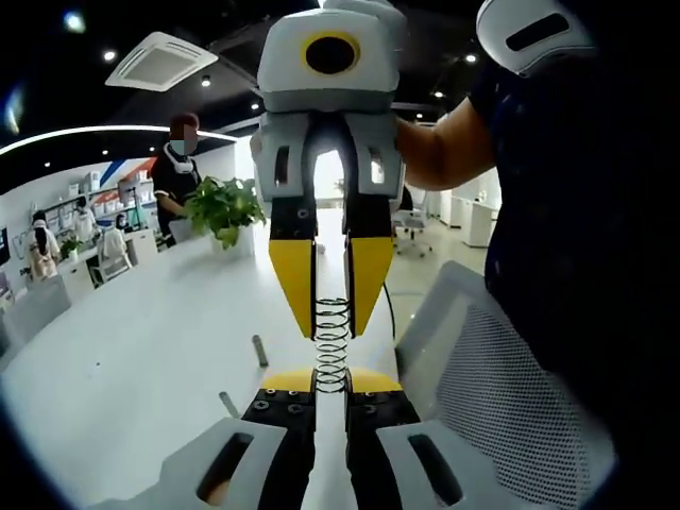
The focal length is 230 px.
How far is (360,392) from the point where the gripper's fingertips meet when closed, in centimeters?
3.7

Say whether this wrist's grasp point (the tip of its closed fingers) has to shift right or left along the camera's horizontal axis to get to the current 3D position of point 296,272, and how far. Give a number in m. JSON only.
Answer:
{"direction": "left", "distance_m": 0.021}

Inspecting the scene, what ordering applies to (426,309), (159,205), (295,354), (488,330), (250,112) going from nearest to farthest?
(488,330), (426,309), (295,354), (159,205), (250,112)

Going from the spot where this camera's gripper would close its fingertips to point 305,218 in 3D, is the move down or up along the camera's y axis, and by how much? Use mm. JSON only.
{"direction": "up", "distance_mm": 80}

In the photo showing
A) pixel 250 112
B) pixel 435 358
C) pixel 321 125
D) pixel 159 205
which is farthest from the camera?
pixel 250 112

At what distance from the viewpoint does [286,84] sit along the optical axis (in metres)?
0.090

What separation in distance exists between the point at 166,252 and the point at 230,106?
4382mm

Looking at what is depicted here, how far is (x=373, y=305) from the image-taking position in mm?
102

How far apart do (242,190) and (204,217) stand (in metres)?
0.168

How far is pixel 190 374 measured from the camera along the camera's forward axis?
285mm

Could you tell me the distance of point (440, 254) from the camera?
334.4cm

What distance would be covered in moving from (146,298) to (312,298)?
0.754 m

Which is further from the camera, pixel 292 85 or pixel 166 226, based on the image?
pixel 166 226

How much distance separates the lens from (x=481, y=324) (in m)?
0.211

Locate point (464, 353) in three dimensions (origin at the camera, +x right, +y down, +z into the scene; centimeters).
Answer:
(15.0, 10.5, 21.7)

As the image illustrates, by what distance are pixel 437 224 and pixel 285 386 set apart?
574.4 cm

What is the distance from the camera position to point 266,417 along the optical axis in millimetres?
61

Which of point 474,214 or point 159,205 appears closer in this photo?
point 159,205

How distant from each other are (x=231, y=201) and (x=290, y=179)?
2.342ft

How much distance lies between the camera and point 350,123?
11.5 cm

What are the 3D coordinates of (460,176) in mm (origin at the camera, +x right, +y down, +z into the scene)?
(194, -135, 295)

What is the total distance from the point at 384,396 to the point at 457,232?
527.9 cm

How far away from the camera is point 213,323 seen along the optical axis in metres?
0.429

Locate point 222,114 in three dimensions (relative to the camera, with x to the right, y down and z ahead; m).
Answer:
(-2.578, -3.376, 3.779)

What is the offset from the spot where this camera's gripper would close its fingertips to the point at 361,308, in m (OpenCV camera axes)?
(0.008, -0.038, -0.014)

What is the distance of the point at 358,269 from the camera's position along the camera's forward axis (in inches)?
4.02

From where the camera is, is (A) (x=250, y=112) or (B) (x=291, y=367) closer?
(B) (x=291, y=367)
